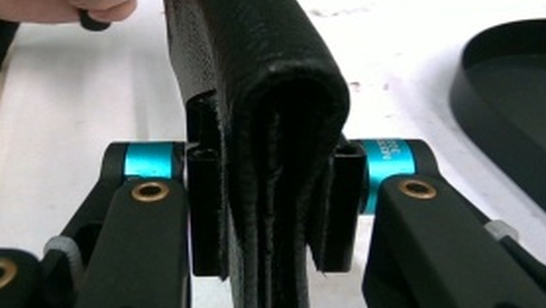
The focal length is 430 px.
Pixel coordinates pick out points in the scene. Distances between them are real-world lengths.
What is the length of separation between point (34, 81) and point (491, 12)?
0.402m

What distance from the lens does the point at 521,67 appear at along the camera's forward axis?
33.1cm

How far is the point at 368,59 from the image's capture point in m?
0.344

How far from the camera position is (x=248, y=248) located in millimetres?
84

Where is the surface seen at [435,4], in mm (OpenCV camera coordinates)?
(150, -140, 417)

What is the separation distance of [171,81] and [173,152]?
244mm

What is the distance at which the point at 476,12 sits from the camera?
15.92 inches

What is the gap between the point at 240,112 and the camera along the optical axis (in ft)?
0.235

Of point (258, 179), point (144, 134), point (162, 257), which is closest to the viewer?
point (162, 257)

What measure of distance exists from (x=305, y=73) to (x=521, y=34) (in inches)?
12.51

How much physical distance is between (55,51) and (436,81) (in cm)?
31.4

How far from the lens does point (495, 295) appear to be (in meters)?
0.057

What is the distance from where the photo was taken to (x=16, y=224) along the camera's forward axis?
0.721 ft

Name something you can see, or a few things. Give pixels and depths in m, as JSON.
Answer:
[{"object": "leather", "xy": [252, 61], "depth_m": 0.073}]

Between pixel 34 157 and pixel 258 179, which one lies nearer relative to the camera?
pixel 258 179

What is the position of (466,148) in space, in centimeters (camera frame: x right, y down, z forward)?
(11.5, -0.4, 27.0)

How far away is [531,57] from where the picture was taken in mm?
339

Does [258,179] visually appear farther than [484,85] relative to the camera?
No
